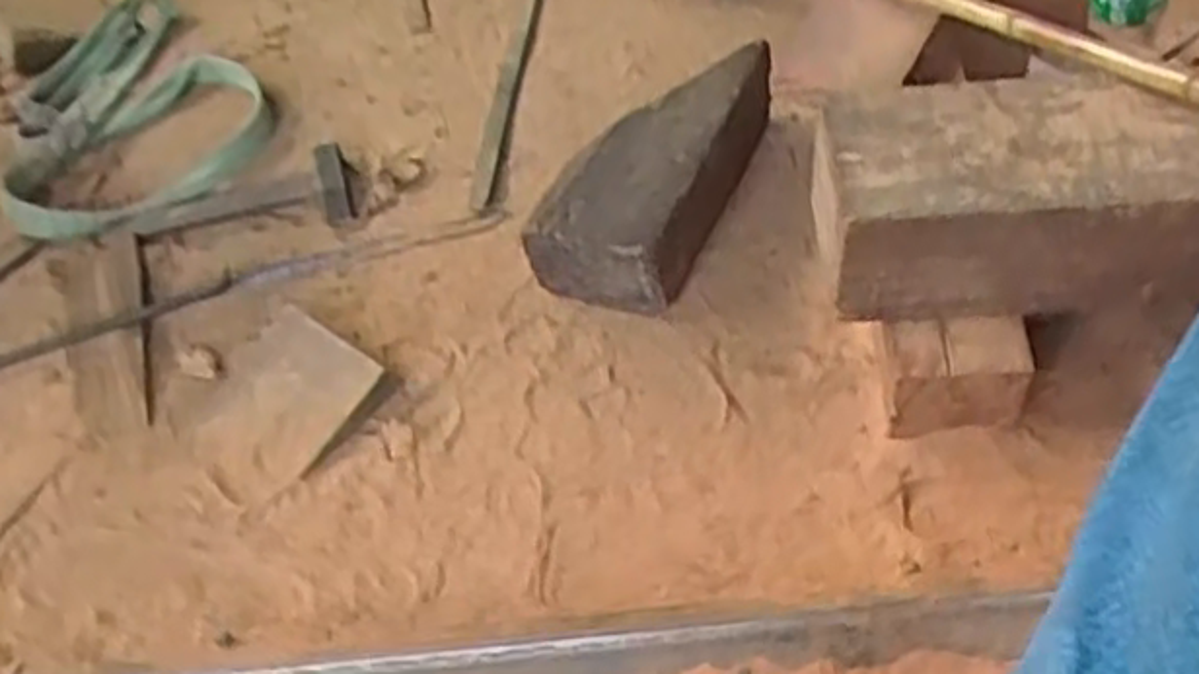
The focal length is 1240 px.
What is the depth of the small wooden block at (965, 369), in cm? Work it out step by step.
Endpoints: (883, 370), (1035, 370)
Real size ≈ 17.0 cm
Size in the image = 1035 − 883 = 152 px
Depth = focal length × real size / size in the image = 1240 × 17.0 / 152 = 138.7 cm
